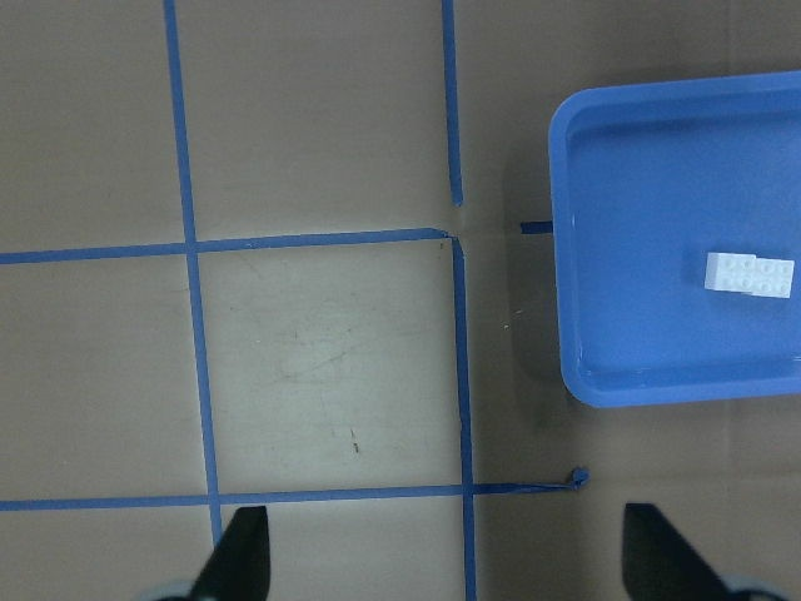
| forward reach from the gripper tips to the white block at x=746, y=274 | 13.5 inches |
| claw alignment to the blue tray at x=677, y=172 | 8.8 inches to the right / 5.2 inches up |
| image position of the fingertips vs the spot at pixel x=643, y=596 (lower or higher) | higher |
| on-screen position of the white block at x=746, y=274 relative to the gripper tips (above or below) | above |
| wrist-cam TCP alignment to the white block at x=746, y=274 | 10.9 inches to the right / 1.7 inches up |
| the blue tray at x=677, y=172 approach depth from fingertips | 14.3 inches |
